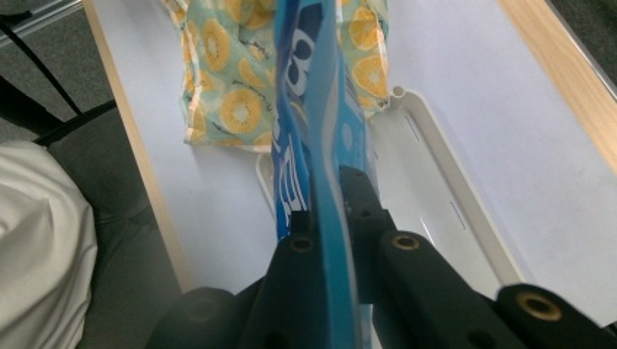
How much larger is the depth of the spot at pixel (57, 28) than that of the spot at pixel (28, 207)? Answer in meters. Number only.
0.782
How far is the spot at pixel (459, 198) from me, looking through this camera? Answer in meters. Number only.
0.370
how far the spot at pixel (364, 73) from the spot at pixel (459, 198)
Answer in meters. Number only.
0.183
distance the spot at pixel (184, 207) and the spot at pixel (28, 207)
Answer in meters. Number only.
0.247
Taking the spot at pixel (364, 73) as the reference, how far behind it is the spot at pixel (93, 181) in depth? Answer in meters. Number only.
0.192
